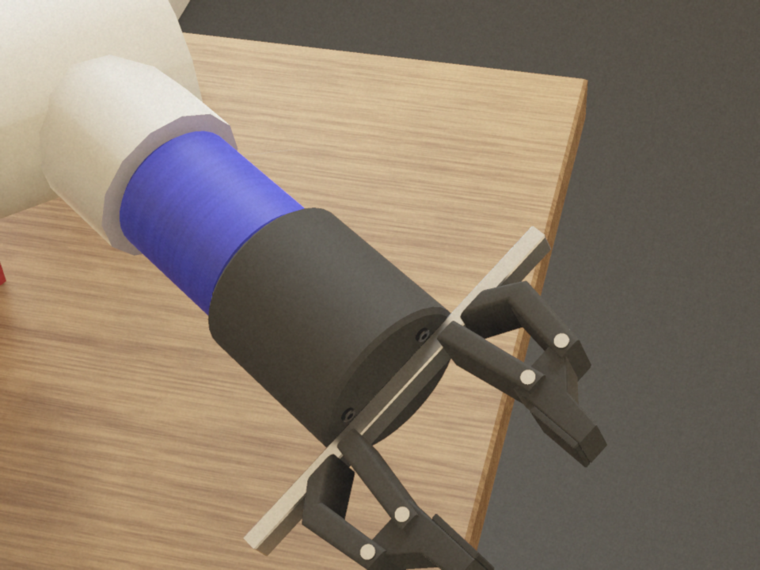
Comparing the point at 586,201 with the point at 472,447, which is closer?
the point at 472,447

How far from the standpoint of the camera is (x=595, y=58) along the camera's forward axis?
1.956 m

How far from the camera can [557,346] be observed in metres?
0.437

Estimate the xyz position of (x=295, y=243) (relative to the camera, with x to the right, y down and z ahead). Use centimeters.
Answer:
(-2.7, -1.3, 46.3)

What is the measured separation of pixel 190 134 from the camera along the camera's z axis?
50.2 cm

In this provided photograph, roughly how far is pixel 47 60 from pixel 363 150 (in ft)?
0.877

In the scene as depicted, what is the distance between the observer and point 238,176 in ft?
1.607

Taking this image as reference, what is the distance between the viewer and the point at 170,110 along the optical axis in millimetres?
501

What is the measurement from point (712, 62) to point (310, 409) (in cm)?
159.3

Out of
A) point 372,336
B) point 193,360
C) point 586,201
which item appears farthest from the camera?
point 586,201

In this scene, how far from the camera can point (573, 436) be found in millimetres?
429

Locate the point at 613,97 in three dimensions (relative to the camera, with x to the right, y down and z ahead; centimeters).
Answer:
(30.4, -24.4, 189.4)

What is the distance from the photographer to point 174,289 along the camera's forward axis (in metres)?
0.690

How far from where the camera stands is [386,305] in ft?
1.468

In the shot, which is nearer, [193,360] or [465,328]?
[465,328]

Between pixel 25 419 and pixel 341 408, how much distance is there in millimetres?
238

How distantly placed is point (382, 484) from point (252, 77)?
16.28 inches

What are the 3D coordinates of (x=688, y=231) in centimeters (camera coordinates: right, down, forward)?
(36.2, -6.3, 170.8)

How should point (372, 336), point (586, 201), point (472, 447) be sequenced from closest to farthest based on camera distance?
point (372, 336) → point (472, 447) → point (586, 201)

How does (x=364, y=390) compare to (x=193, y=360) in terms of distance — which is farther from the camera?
(x=193, y=360)

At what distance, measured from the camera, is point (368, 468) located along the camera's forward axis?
1.446 feet

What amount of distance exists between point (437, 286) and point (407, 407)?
20.6 centimetres

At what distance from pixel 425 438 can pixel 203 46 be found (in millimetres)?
315
